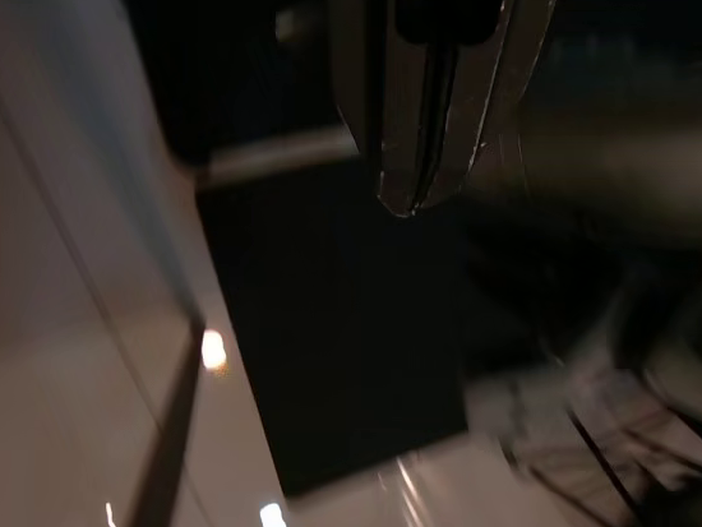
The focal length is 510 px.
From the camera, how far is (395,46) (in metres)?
0.070

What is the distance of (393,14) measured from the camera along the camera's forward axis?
6.6 centimetres

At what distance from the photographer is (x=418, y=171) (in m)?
0.087

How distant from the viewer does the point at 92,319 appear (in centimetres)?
83.8

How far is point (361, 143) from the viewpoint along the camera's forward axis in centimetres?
8.4

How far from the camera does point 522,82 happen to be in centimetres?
7.3

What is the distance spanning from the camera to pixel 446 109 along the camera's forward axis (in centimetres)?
7.6

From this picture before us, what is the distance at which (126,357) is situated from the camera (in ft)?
2.854

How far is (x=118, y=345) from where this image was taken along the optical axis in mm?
859
